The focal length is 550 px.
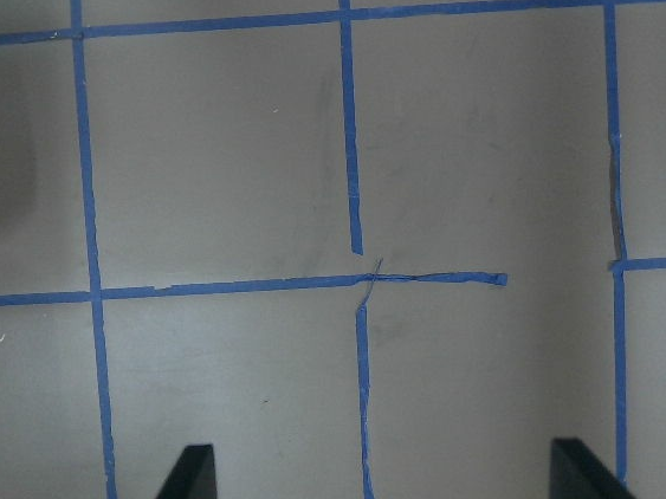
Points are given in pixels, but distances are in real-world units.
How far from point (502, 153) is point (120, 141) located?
0.346 m

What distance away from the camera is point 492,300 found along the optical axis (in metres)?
0.505

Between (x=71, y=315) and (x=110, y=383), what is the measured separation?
74 mm

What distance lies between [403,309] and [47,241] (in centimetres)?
33.4

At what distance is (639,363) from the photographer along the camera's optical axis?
0.507 meters

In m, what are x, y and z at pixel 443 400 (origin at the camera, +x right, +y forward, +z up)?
(0.103, 0.512, -0.141)

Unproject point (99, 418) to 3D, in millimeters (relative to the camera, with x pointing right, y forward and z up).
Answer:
(-220, 517, -159)

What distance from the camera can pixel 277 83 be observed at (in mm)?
496

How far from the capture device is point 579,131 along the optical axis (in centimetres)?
49.5

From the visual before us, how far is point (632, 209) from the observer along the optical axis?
0.498m

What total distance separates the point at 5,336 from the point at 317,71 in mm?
380

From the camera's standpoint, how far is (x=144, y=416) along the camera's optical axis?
0.517 meters

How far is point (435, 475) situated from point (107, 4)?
528mm

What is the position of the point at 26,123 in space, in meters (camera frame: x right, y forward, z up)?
(-0.278, 0.502, 0.115)

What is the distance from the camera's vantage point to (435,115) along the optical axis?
0.496 m

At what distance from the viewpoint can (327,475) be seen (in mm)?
518

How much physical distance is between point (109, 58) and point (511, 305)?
429mm

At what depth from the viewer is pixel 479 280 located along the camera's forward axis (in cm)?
50.4
